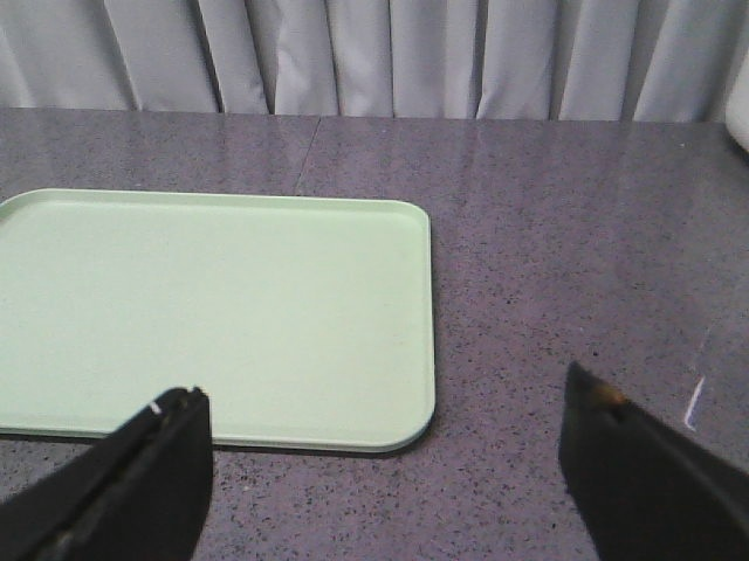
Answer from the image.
Question: Fingertips: closer than 200 millimeters to the light green tray @ (x=284, y=304)?
Answer: No

